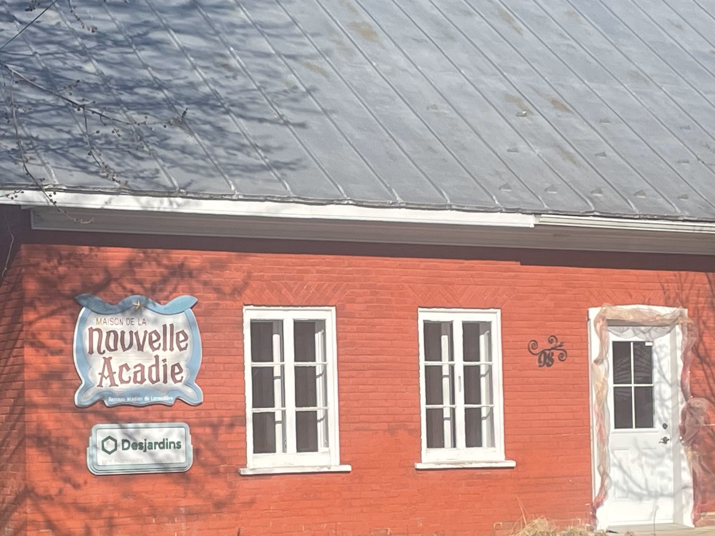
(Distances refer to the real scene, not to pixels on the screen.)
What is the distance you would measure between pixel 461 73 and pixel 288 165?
385 cm

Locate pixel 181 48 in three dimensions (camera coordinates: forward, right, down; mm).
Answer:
(16841, -1712, -2141)

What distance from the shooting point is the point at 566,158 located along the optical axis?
17.2m

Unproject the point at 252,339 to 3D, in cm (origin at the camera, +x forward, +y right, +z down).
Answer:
(1543, -93, 63)

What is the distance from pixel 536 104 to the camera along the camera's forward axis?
18.4 metres

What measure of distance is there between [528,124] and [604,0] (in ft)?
15.6

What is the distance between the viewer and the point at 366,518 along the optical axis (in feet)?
51.6

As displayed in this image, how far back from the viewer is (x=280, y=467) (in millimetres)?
15340

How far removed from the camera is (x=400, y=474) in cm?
1596

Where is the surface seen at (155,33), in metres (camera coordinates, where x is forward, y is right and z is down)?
(16.94, -1.98, -2.30)

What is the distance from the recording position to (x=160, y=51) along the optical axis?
1662cm

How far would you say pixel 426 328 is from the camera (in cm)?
1636

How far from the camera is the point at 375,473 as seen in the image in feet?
51.9

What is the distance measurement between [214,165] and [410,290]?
7.78 ft

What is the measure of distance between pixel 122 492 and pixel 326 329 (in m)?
2.39

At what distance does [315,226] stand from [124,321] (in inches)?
74.5

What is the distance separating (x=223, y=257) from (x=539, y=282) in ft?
11.2

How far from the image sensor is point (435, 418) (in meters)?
16.4
